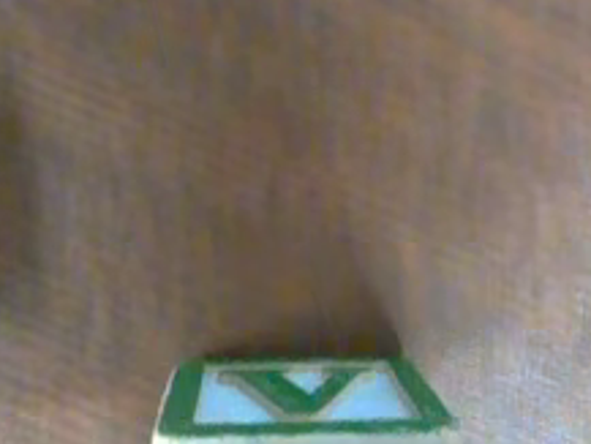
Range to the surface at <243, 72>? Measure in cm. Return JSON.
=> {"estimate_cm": 11.4}
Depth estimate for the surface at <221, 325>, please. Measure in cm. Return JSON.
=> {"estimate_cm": 11.7}
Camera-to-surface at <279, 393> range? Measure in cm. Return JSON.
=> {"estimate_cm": 10.1}
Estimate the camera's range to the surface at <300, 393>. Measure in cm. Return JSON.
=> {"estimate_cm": 10.1}
